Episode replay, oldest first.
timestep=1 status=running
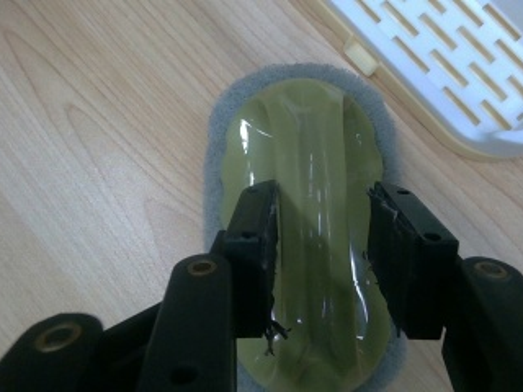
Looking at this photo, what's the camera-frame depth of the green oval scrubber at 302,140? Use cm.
9 cm
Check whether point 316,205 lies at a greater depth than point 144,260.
no
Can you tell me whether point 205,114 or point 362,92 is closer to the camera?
point 362,92
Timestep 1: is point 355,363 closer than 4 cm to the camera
no
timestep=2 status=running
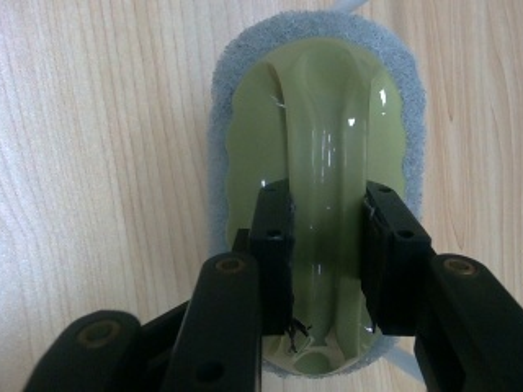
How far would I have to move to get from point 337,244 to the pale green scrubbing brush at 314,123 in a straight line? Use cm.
3 cm
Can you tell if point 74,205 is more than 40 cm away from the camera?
no
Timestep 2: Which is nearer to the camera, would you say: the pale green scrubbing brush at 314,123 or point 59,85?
the pale green scrubbing brush at 314,123
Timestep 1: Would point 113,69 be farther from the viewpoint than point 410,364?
yes
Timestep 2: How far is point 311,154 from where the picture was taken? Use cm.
9 cm
